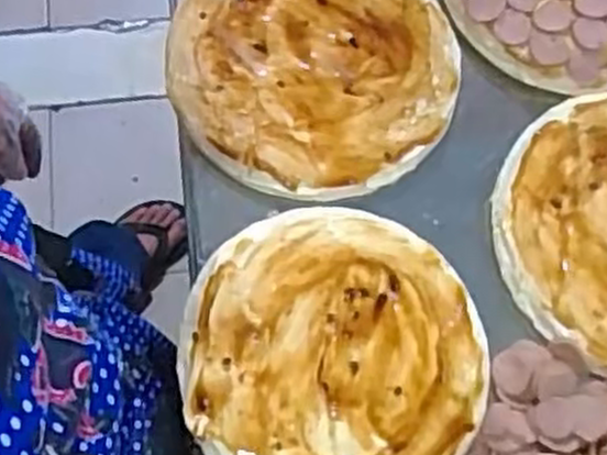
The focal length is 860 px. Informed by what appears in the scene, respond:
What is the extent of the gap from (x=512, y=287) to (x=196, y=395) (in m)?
0.224

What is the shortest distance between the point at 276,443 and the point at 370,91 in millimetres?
247

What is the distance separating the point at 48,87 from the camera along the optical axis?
1.489 m

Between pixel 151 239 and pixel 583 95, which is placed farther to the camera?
pixel 151 239

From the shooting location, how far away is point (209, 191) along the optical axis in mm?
597

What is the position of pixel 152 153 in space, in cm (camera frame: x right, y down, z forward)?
(-26.2, -12.9, 147.3)

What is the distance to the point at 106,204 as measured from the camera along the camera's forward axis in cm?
144.0

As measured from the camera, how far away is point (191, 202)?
599 millimetres

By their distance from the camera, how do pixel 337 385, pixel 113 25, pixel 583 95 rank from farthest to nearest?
pixel 113 25
pixel 583 95
pixel 337 385

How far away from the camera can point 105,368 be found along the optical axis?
38.1cm

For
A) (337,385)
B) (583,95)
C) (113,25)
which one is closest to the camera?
(337,385)

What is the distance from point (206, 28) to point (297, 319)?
21.6 cm

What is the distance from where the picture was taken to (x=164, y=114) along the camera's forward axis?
1483mm

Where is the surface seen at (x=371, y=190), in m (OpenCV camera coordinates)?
(0.047, -0.026, 0.600)

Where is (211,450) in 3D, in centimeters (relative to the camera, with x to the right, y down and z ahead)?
(-5.8, 14.0, 55.1)

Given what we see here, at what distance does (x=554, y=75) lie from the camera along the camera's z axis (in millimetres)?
621

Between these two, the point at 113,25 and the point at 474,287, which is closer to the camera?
the point at 474,287

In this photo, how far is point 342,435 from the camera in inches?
21.69

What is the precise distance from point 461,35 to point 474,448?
0.288m

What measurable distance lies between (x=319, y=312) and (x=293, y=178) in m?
0.093

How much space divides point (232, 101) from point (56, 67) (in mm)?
1008

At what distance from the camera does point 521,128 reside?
619mm
